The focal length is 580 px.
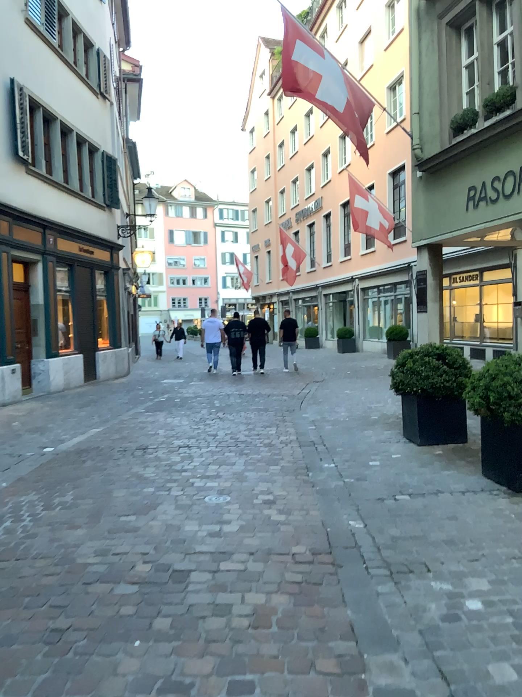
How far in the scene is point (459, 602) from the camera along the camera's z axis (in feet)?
8.66

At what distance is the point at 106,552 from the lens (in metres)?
3.21

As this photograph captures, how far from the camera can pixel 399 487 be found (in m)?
4.41

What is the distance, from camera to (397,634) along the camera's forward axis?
240 centimetres

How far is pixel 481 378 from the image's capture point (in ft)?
14.6

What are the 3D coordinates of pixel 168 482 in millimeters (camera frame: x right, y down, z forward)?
(-719, 1109, 4566)

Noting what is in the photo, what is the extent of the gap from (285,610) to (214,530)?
1019 millimetres

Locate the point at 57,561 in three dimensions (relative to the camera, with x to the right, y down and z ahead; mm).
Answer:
(-1095, 1186, 3131)

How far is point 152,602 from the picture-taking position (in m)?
2.63

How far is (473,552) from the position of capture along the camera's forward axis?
10.4ft

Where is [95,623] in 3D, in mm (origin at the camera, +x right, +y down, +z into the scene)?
(-693, 1187, 2439)

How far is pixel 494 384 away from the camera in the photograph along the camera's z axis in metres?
4.13

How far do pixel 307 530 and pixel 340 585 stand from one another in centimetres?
73

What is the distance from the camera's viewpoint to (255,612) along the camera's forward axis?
2.55 metres
